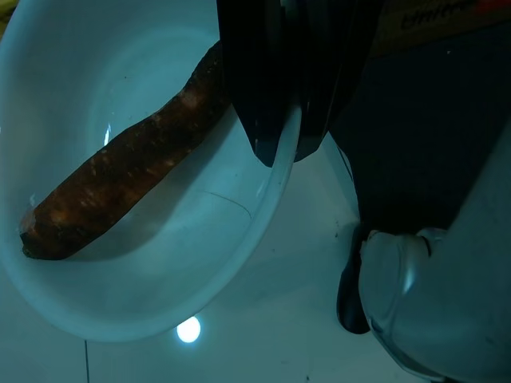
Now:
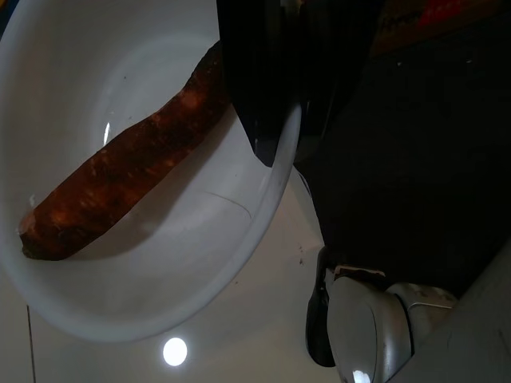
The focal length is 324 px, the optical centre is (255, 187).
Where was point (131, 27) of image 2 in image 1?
[74, 83]
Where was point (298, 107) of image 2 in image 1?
on the gripper
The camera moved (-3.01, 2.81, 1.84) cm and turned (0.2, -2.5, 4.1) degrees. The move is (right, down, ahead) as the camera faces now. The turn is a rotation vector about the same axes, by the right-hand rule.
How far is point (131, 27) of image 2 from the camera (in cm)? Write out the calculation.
Match in image 1: (74, 83)
Lens distortion: small
Without the rotation = (74, 83) rotated by (-0.2, 2.5, -4.1) degrees = (86, 99)
Shift in y = 99 − 27 = 72 px
Pixels from centre = 99 − 187 = -88 px
Depth = (focal length × move down − pixels from centre × move ahead) / shift = (324 × 2.81 − (-88) × 1.84) / 72 = (910.44 − (-161.92)) / 72 = 1072.36 / 72 = 14.9 cm
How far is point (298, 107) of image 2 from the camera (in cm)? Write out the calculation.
Match in image 1: it moves with the camera, so can't triangulate
Depth by eye ≈ 7.4 cm
